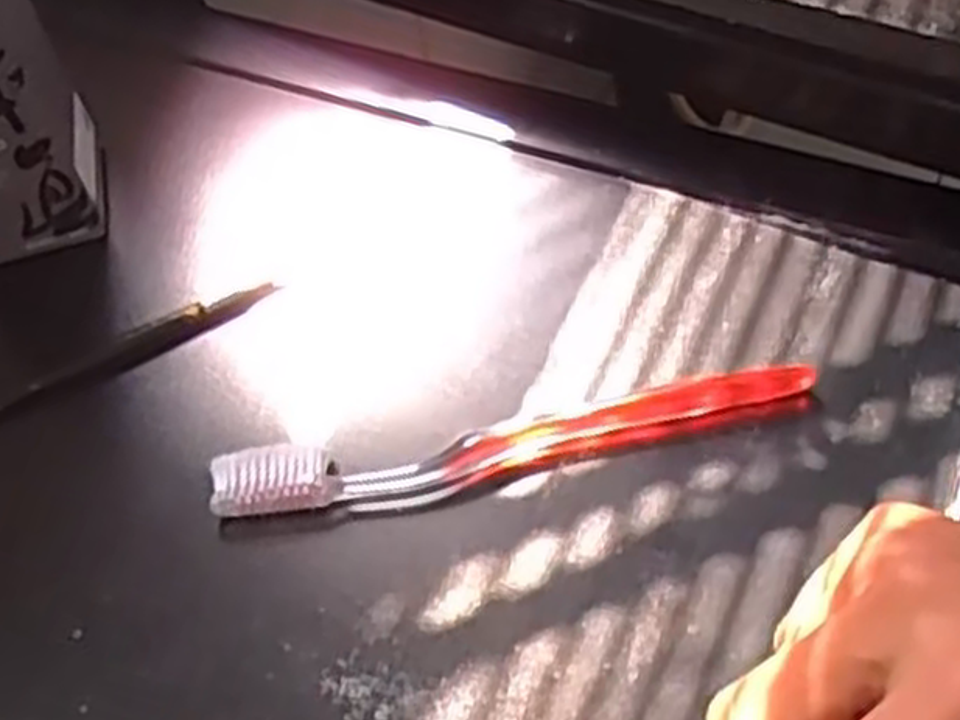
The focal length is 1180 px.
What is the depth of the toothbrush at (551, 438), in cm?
37.2
